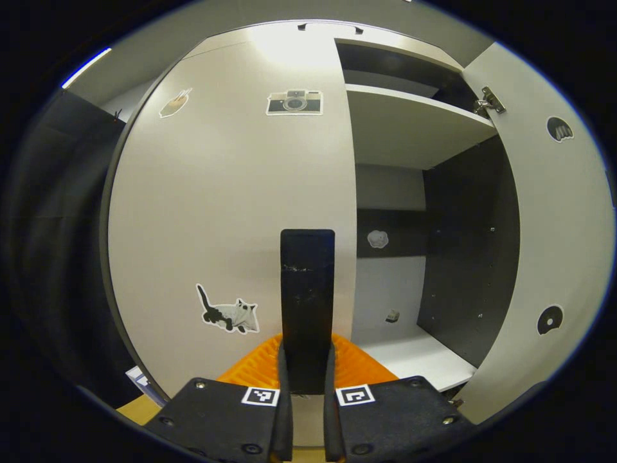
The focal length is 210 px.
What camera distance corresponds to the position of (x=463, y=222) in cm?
30.0

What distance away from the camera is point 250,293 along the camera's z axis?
146 mm

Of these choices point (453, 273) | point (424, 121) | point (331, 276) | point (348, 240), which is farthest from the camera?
point (453, 273)

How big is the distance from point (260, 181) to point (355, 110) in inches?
7.09

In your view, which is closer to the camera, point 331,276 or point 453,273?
point 331,276

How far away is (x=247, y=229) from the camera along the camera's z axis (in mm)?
148

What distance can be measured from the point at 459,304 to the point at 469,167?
0.944ft

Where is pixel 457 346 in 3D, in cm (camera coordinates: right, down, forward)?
(29.3, 25.5, 26.0)

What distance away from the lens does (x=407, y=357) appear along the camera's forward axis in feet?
0.999

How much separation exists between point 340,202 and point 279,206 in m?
0.045

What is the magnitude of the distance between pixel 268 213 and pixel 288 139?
0.234ft

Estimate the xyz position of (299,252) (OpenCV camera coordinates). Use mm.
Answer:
(-5, 13, 113)

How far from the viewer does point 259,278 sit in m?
0.147

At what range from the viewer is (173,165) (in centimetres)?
15.0

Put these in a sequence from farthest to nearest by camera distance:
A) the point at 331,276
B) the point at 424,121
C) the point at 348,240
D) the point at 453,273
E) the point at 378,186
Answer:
the point at 378,186 > the point at 453,273 > the point at 424,121 > the point at 348,240 > the point at 331,276

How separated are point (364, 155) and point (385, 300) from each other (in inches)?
14.76

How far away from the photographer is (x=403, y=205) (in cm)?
44.3

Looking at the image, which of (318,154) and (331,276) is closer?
(331,276)

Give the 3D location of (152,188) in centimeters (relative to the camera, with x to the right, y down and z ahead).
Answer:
(-14.7, -4.7, 14.9)

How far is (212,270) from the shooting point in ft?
0.482

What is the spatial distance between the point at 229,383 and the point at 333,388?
48mm

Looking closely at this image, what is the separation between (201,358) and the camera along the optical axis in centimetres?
14.2

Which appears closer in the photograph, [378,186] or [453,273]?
[453,273]
